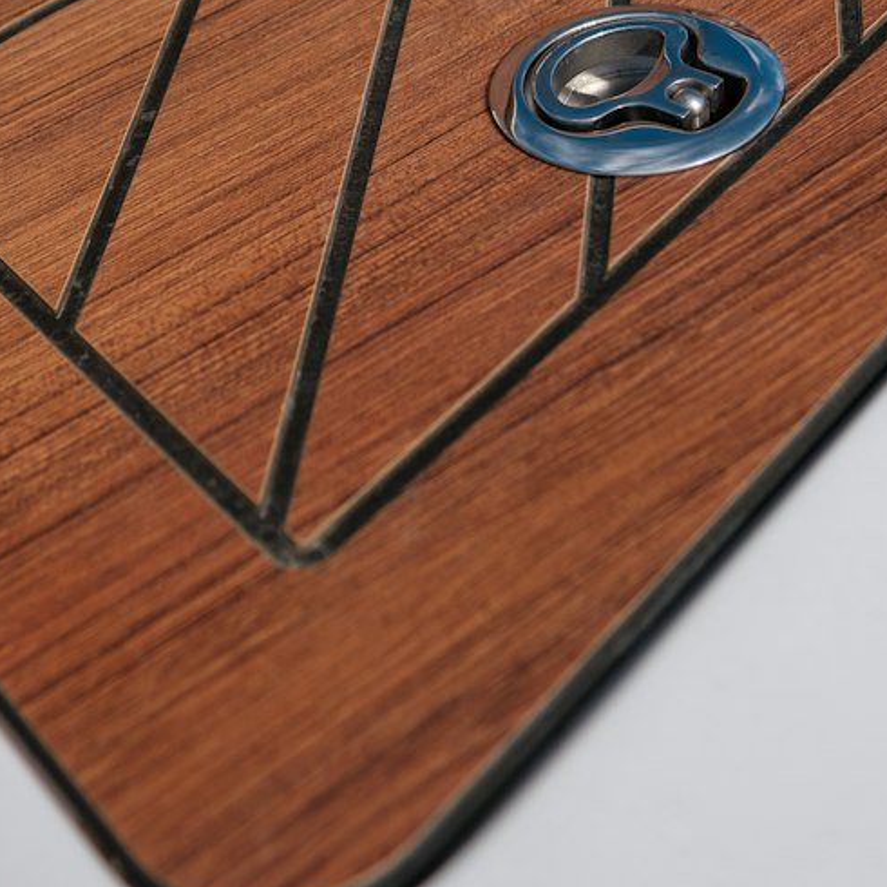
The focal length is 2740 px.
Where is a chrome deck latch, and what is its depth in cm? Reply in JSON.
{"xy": [638, 89], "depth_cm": 70.8}
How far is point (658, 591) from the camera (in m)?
0.600
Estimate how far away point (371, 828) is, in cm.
57.1
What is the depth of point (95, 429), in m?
0.645
